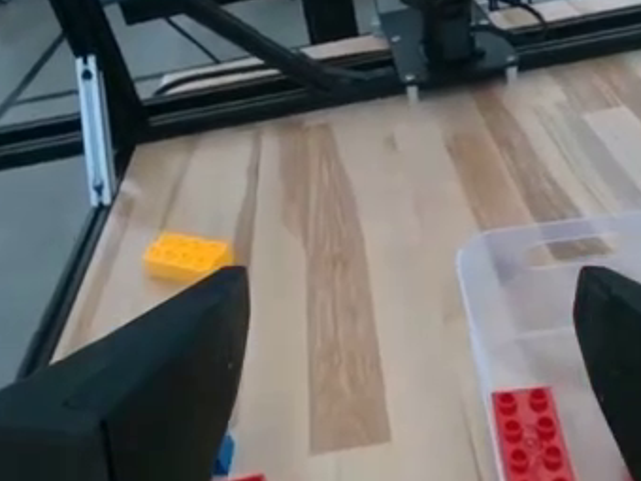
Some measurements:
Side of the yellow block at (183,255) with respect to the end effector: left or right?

left

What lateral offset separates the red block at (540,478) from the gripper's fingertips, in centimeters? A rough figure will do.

right 8

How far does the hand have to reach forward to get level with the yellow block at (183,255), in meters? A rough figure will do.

0.32

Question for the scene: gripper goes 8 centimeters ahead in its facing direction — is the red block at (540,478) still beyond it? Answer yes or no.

yes

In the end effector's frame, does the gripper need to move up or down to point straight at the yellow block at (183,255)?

down

